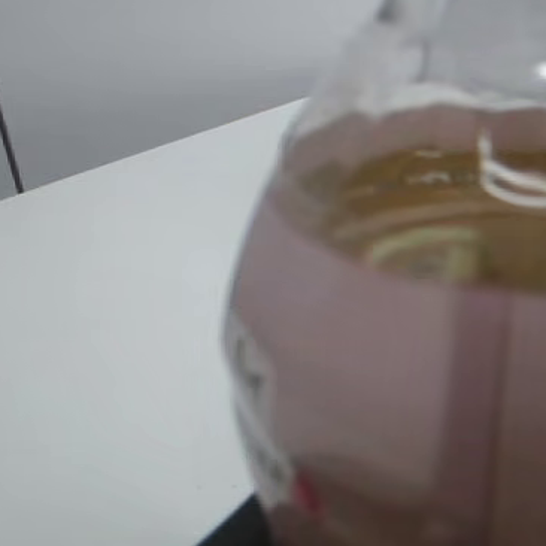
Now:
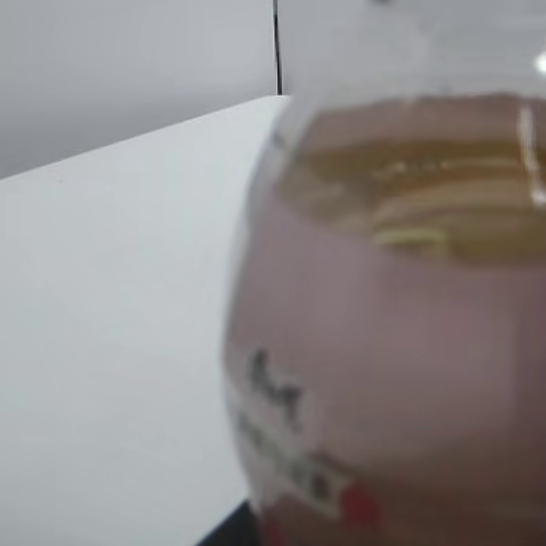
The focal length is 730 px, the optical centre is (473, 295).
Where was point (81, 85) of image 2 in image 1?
[266, 78]
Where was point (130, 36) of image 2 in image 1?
[309, 33]
